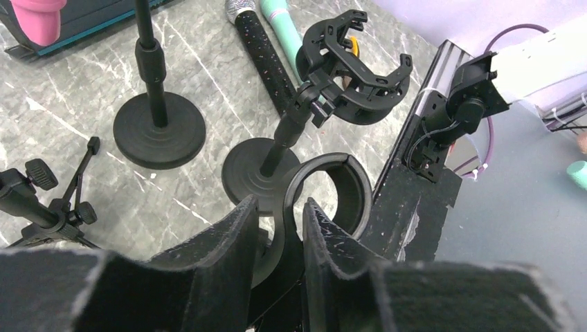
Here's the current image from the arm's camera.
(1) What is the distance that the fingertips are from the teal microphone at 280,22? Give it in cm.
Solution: ~43.4 cm
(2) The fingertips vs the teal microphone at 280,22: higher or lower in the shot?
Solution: lower
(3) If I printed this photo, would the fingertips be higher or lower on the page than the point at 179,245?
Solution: higher
